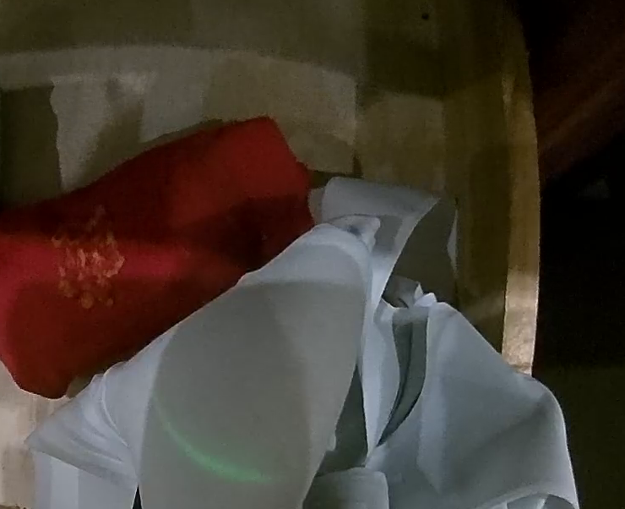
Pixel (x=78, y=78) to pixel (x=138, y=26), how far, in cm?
3.5 centimeters
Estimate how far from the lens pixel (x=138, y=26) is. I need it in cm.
20.9 centimeters
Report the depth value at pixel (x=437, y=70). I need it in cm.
20.8 centimeters
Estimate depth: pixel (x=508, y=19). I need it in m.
0.145 meters
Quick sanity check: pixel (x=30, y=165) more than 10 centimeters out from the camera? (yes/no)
yes
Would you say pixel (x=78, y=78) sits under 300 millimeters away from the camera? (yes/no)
yes
